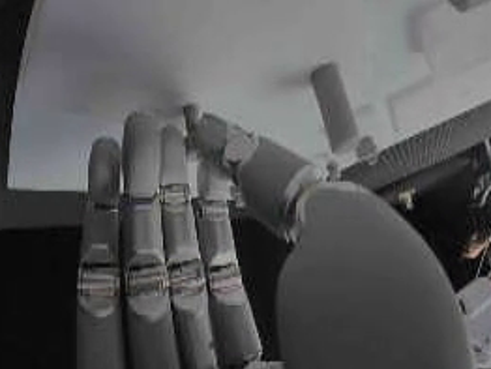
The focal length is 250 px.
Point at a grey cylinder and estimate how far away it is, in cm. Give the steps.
Location: (332, 100)
Endpoints: (323, 64), (347, 151)
Span in the image = √((347 − 323)² + (151 − 64)²) = 90 px
Real span ≈ 4.2 cm
Distance = focal length × real span / span in the image = 250 × 4.2 / 90 = 11.7 cm
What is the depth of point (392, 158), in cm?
42.7
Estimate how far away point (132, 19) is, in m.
0.07
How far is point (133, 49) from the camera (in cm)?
8.5
